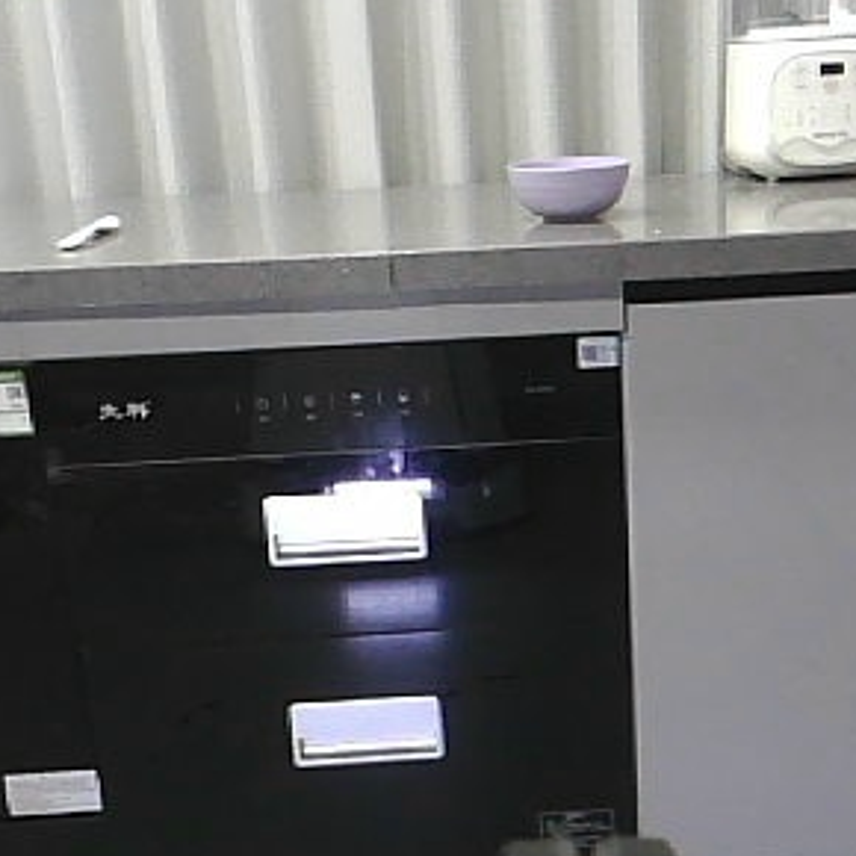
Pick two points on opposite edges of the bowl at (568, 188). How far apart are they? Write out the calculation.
Real size ≈ 11.7 cm
Endpoints: (512, 188), (624, 188)
Size in the image = 624 − 512 = 112 px
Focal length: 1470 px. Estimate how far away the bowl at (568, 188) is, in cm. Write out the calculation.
Distance from the camera = focal length × real size ÷ size in the image = 1470 × 11.7 ÷ 112 = 153.6 cm
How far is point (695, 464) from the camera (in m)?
1.504
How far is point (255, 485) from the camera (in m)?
1.495
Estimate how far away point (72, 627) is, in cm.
153.8
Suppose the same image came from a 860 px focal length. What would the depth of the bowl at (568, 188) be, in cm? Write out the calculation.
Distance from the camera = focal length × real size ÷ size in the image = 860 × 11.7 ÷ 112 = 89.8 cm
